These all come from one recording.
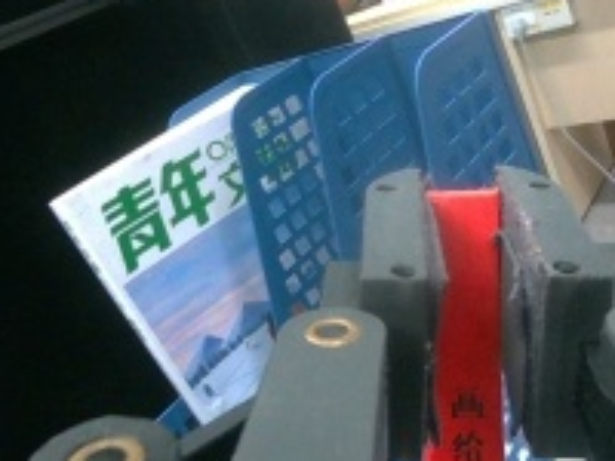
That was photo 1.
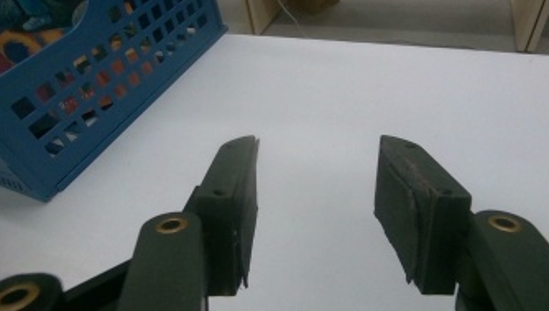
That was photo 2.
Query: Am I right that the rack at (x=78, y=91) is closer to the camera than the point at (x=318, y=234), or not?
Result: no
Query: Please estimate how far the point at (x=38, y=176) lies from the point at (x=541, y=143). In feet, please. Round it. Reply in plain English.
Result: Straight-line distance, the point at (x=38, y=176) to the point at (x=541, y=143): 1 foot.
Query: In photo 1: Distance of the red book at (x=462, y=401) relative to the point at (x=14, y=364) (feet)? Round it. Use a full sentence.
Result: The Euclidean distance from the point at (x=14, y=364) to the red book at (x=462, y=401) measures 4 feet.
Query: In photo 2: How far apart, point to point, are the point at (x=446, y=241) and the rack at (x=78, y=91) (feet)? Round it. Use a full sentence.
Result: The real-world distance between the point at (x=446, y=241) and the rack at (x=78, y=91) is approximately 1 foot.
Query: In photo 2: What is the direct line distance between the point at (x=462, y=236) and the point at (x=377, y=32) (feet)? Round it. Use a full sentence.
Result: The distance from the point at (x=462, y=236) to the point at (x=377, y=32) is 6 feet.
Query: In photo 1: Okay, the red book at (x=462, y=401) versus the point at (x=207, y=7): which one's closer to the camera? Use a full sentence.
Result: Of the point at (x=207, y=7) and the red book at (x=462, y=401), the one nearer the lens is the red book at (x=462, y=401).
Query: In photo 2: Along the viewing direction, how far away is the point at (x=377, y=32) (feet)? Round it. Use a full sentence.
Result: Seen from the camera, the point at (x=377, y=32) lies at a depth of 5 feet.
